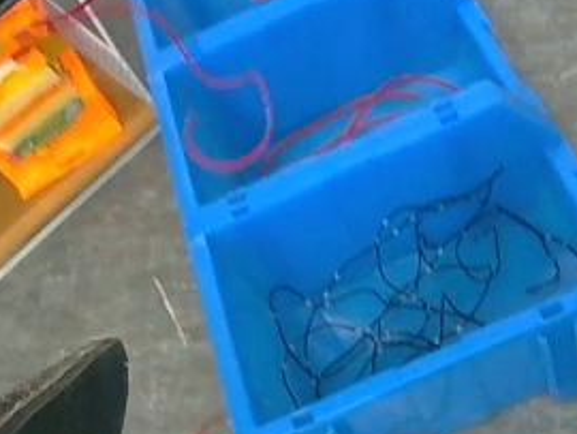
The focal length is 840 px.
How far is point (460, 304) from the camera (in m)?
0.55
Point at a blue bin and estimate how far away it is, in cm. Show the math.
Pixel: (340, 360)
Opposite edges: (345, 148), (475, 423)
Size in pixels = √((475 − 345)² + (423 − 148)²) = 304 px
Physical size ≈ 17.9 cm
Distance from the camera = focal length × physical size ÷ size in pixels = 840 × 17.9 ÷ 304 = 49.5 cm
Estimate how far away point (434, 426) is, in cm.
48.7
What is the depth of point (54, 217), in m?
0.69
